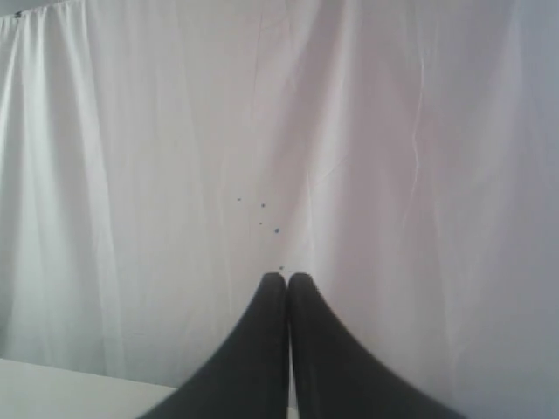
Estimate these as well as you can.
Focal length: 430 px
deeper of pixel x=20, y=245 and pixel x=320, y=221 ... pixel x=20, y=245
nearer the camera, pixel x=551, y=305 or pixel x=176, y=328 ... pixel x=551, y=305
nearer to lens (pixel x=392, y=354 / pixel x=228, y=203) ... pixel x=392, y=354
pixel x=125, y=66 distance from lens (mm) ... 1046
